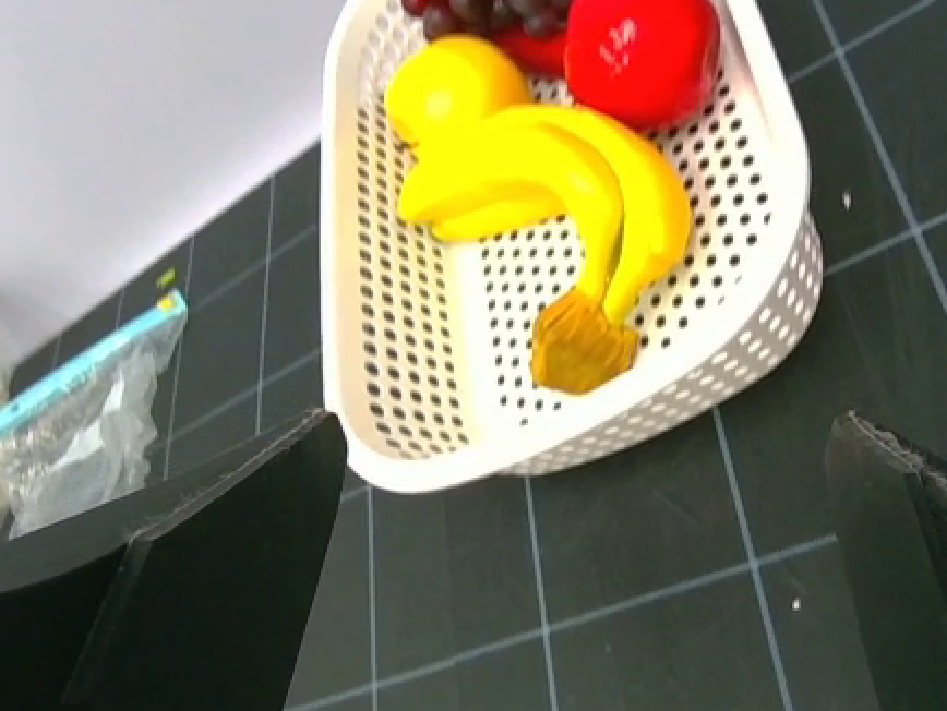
Operator: Can you confirm whether the round yellow fruit at (459,81) is wider than 5 inches? Reply YES or NO.
Robot: NO
Operator: The white basket at (426,321) doesn't move. Which direction in the frame, up or down, does the banana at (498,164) have to travel to reach it?
Robot: Down
Operator: If you start at the round yellow fruit at (459,81) and move toward the white basket at (426,321) in the picture, do you go down or up?
Robot: Down
